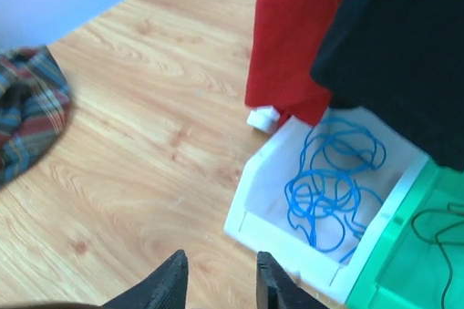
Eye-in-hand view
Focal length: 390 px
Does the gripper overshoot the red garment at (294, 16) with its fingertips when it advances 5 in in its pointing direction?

no

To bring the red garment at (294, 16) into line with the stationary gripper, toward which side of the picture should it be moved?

left

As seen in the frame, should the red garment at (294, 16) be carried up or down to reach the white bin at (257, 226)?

down

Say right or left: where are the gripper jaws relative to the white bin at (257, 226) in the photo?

left

